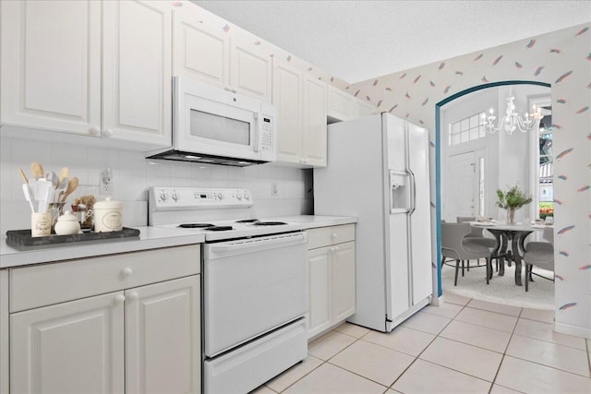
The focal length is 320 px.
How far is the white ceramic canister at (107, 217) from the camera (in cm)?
144.4
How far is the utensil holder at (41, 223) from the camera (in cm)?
128.0
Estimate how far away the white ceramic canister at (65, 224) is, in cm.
132.6
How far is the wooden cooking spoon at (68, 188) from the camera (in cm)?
150.5
